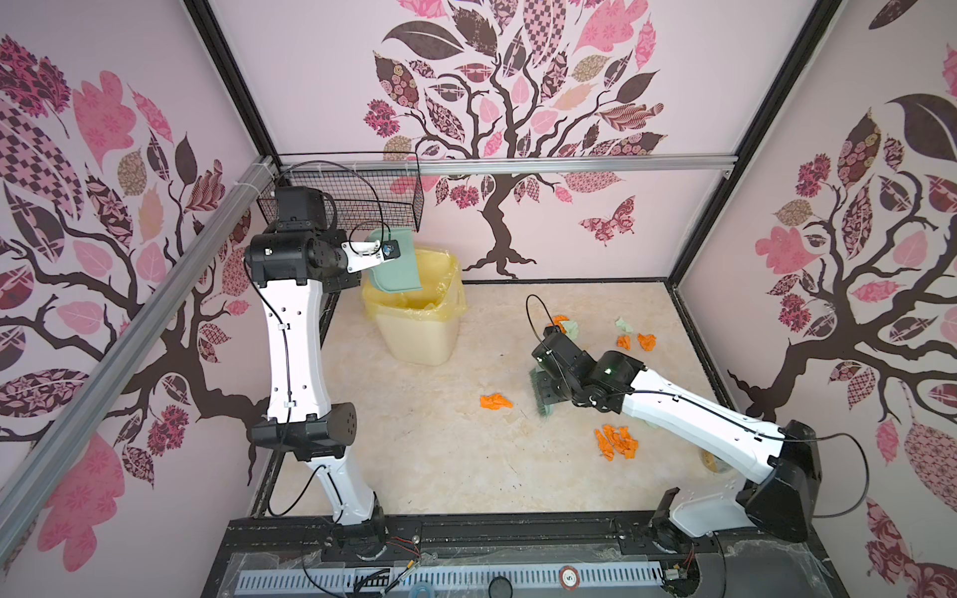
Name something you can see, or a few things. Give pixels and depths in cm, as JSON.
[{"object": "cream trash bin", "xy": [412, 339], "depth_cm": 94.5}, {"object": "orange scrap pile", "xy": [610, 440], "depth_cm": 87.7}, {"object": "black base rail", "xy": [628, 536], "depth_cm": 75.1}]
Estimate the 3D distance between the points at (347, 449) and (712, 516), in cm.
57.1
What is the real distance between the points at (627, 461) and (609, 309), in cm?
47.8
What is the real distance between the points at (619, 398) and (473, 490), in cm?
46.9
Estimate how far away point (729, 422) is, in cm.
45.5
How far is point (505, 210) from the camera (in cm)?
108.0
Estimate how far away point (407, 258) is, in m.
0.830
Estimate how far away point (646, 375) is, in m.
0.523
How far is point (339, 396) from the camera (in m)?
0.966
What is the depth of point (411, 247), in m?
0.834
